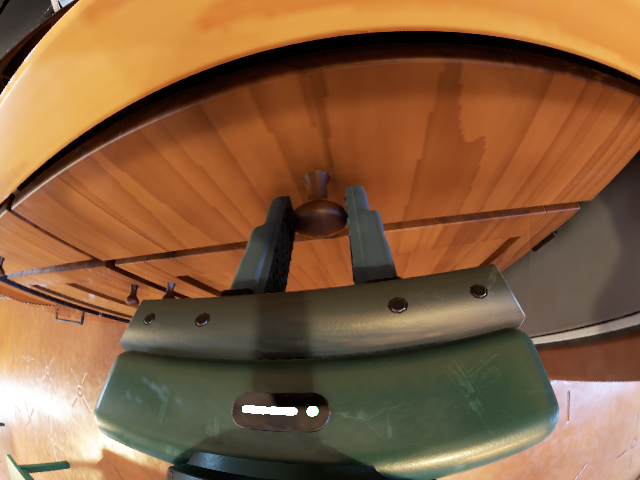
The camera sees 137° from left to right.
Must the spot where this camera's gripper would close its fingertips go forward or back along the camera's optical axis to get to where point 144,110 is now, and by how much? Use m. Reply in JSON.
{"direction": "back", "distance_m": 0.049}

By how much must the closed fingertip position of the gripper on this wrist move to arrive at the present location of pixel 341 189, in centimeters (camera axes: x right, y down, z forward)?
(1.3, -1.2, 1.0)

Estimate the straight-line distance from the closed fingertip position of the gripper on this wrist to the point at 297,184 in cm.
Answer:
1.9

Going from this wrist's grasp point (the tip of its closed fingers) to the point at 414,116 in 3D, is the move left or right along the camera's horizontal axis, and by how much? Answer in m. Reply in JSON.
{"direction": "right", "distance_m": 0.043}

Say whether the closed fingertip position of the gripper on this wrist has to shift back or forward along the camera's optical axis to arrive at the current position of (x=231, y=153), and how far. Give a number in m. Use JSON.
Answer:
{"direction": "back", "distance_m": 0.026}

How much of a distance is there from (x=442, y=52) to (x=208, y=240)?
0.212 m

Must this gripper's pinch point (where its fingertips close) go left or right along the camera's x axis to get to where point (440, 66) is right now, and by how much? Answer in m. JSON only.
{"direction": "right", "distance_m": 0.048}

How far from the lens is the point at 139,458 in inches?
28.44

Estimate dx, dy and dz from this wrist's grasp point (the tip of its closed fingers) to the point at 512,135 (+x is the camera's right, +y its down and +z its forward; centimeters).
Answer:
(10.7, -3.9, -3.8)

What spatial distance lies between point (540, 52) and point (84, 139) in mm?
525

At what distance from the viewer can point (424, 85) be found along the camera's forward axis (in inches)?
3.63

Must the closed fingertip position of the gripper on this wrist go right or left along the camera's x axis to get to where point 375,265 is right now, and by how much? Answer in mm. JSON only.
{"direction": "right", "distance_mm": 19}

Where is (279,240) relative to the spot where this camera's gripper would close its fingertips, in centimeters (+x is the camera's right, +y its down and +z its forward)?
(-1.8, 2.0, -3.5)

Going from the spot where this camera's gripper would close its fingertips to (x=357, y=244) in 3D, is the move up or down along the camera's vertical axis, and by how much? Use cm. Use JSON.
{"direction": "down", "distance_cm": 2.1}

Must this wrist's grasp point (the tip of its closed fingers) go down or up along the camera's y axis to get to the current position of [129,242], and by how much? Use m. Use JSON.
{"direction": "down", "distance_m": 0.022}

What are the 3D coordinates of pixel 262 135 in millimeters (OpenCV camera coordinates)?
(-27, -49, 116)

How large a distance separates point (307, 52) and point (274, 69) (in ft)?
0.973

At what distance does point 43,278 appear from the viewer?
33.3cm

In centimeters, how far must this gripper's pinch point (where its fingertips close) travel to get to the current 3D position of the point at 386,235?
10.1

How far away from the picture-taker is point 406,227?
225mm
